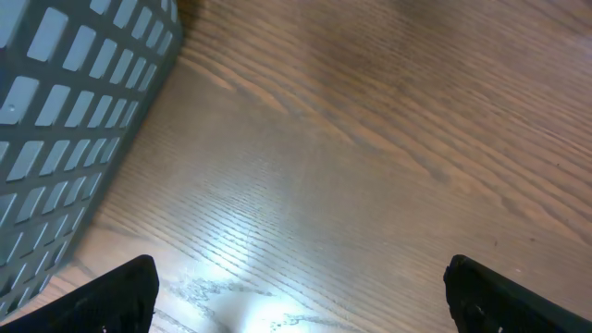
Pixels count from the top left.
With the gripper as reference, the grey slatted basket located at 89,50 sits to the left.
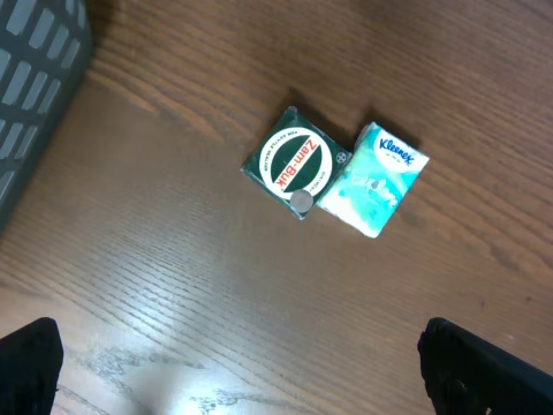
With the gripper as reference, the teal tissue pack located at 363,197 sits to the right.
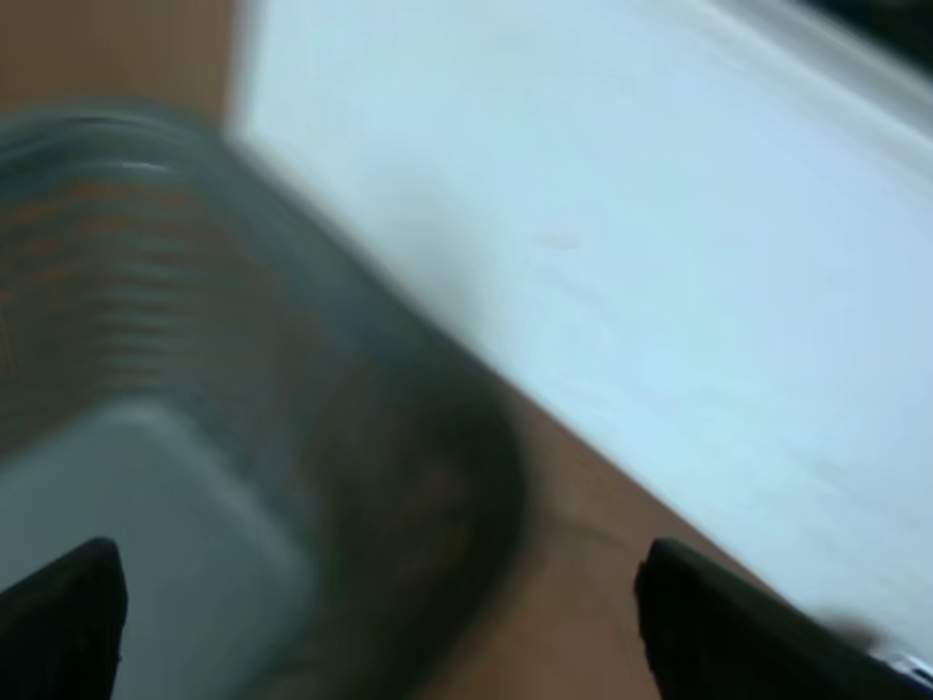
With the gripper as reference, the basket located at 49,294 sits to the left.
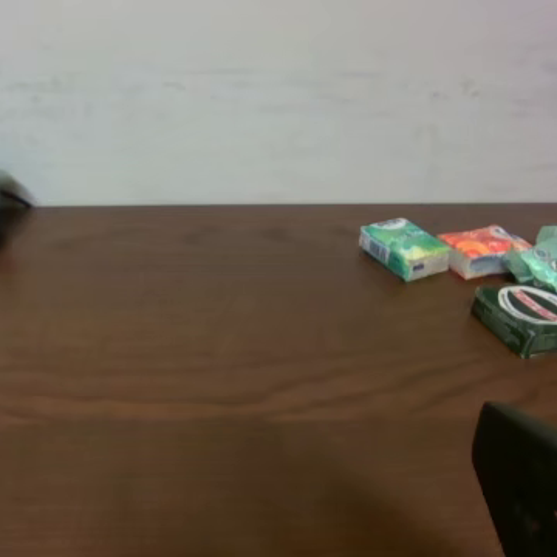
With the gripper as reference, the dark green packet located at 528,316 sits to the right.
